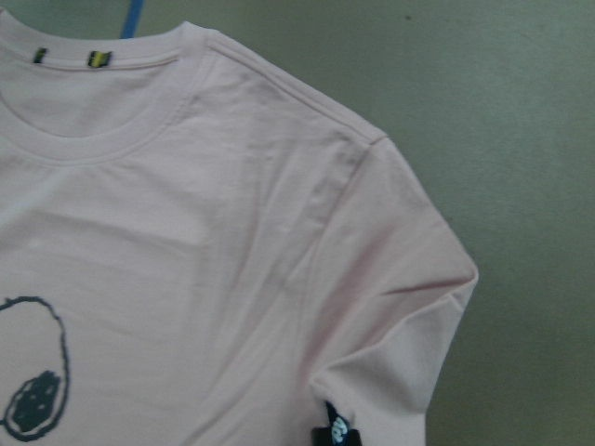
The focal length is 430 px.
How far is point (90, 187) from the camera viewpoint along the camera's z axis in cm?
27.5

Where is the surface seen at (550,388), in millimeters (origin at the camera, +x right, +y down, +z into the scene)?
(122, 81, 207)

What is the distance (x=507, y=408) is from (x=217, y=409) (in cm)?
14.6

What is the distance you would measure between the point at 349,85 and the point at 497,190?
0.345 feet

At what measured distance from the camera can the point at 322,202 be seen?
0.247 m

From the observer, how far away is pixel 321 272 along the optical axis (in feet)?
0.780

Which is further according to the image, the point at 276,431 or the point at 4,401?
the point at 4,401

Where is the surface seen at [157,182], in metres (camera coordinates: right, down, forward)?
(-0.088, -0.024, 0.268)

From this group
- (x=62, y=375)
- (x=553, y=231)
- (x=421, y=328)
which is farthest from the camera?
(x=62, y=375)

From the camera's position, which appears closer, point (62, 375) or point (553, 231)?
point (553, 231)

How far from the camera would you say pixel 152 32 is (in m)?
0.295

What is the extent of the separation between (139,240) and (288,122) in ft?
0.378

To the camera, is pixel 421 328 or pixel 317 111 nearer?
pixel 421 328

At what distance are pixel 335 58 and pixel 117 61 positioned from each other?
148 millimetres

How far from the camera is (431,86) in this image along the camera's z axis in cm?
25.3

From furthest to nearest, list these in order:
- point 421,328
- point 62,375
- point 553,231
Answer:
1. point 62,375
2. point 553,231
3. point 421,328

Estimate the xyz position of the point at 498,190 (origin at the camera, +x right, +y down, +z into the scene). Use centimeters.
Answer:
(10.8, -1.7, 23.2)

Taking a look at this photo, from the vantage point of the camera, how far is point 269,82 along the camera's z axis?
271 millimetres

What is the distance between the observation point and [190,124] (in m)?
0.273

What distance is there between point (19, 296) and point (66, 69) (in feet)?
0.516

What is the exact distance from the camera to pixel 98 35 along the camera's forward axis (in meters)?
0.302

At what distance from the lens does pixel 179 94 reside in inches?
11.00

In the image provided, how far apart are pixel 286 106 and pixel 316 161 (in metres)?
0.041
